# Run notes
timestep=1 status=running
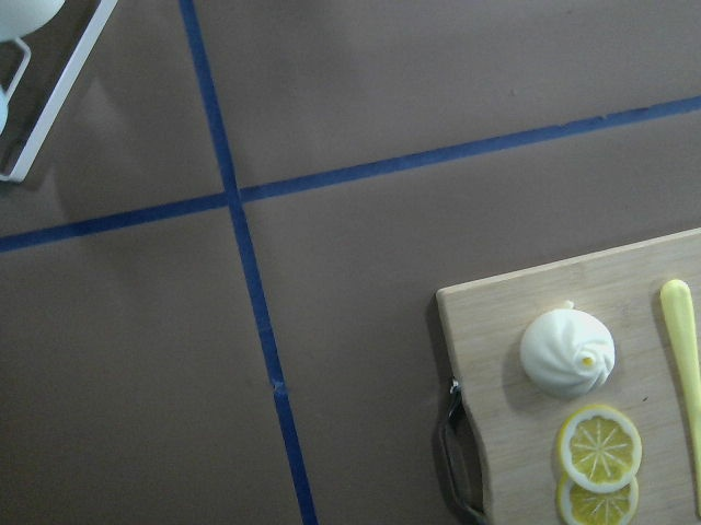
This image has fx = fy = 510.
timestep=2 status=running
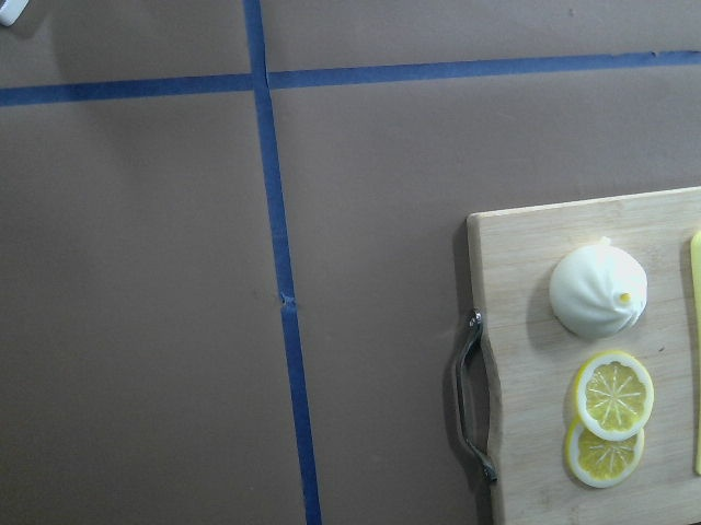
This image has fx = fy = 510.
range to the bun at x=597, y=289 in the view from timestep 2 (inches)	11.7
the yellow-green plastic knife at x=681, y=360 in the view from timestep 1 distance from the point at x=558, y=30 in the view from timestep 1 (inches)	9.8
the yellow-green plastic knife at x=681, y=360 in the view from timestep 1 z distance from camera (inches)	13.9
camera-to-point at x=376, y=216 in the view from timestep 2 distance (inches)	12.7
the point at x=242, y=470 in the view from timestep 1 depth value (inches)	13.8
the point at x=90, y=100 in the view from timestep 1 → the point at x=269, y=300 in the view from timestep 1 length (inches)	7.0
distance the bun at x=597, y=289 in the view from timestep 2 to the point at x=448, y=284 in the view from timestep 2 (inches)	3.5
